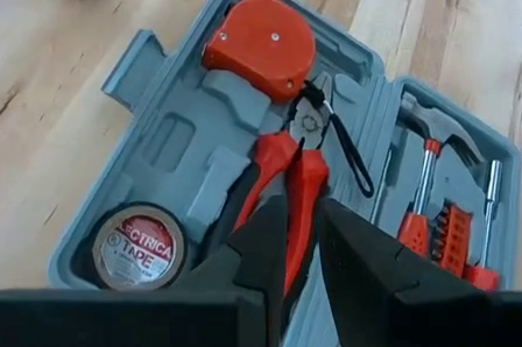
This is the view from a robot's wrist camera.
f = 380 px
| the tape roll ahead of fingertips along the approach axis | 2.2 inches. |
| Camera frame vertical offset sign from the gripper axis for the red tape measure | Up. |
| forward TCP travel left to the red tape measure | 5.3 inches. |
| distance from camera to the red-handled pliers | 8.6 inches. |
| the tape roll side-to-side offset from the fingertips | 2.8 inches to the left. |
